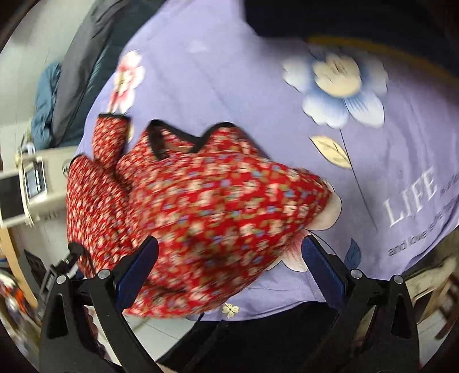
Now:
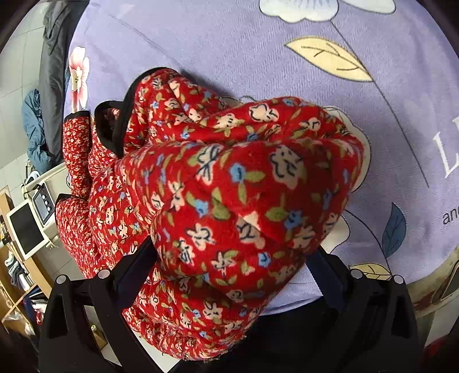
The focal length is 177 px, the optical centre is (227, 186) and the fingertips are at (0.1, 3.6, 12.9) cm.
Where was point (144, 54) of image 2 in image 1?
[208, 99]
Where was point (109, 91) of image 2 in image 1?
[160, 111]
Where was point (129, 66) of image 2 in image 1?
[189, 102]
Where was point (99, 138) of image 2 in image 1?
[153, 150]
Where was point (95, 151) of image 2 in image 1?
[137, 157]
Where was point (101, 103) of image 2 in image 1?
[152, 119]
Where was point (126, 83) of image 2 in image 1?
[182, 114]
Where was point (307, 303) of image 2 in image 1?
[288, 309]
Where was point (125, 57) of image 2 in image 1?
[187, 91]
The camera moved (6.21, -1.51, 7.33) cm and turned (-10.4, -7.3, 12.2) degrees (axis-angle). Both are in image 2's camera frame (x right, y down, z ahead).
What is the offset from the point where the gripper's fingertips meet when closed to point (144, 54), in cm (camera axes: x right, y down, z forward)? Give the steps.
Same point in image 1: (208, 99)
Lens distortion: too large to triangulate
Estimated depth ~ 13.7 cm
Right of the camera ~ -9.2 cm
Down from the camera ~ -14.5 cm
Offset = (right, down, depth) - fingertips = (-9.2, -14.5, 13.7) - (0.1, 3.6, 12.9) = (-9.3, -18.1, 0.8) cm
Is that point where the fingertips would close? no
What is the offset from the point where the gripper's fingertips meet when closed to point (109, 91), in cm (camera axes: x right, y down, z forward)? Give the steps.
Same point in image 1: (160, 111)
Lens distortion: too large to triangulate
Estimated depth ~ 19.0 cm
Right of the camera ~ -17.4 cm
Down from the camera ~ -14.0 cm
Offset = (right, down, depth) - fingertips = (-17.4, -14.0, 19.0) - (0.1, 3.6, 12.9) = (-17.5, -17.6, 6.1) cm
Is that point where the fingertips would close? no
